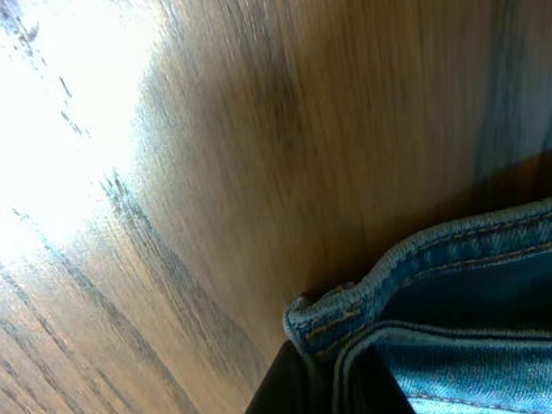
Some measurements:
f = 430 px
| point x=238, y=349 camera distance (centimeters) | 10 |
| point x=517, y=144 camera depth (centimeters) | 7 |
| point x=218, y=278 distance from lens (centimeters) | 9 |
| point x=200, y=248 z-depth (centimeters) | 9 |
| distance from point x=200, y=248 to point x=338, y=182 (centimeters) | 3 |
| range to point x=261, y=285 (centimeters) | 9 |
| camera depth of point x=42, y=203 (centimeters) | 8 |
